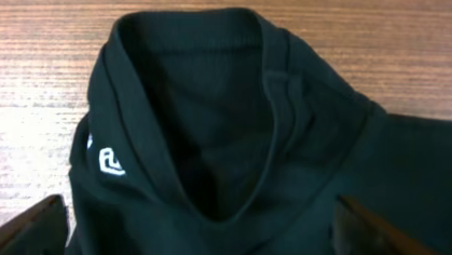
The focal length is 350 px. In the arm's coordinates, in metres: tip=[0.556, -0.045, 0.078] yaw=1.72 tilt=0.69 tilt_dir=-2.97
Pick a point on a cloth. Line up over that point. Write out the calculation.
Cloth: at (229, 134)
Going straight down, the gripper lands at: (203, 195)
Offset right in the image ≈ 0.014 m
Offset up in the image ≈ 0.030 m
Image right, in the arm's axes = (cos(yaw), sin(yaw)) = (cos(1.72), sin(1.72)) = (-0.149, 0.989)
Image up, in the arm's axes = (-sin(yaw), cos(yaw)) = (-0.989, -0.149)
Move = offset right × image right + offset up × image up = 0.014 × (-0.149, 0.989) + 0.030 × (-0.989, -0.149) = (-0.032, 0.009) m
Target = tip + move = (0.556, -0.045) + (-0.032, 0.009) = (0.524, -0.036) m
Length of the move = √((-0.032)² + 0.009²) = 0.033 m
Lined up already (within 0.02 m)? 0.033 ≥ 0.02, so no
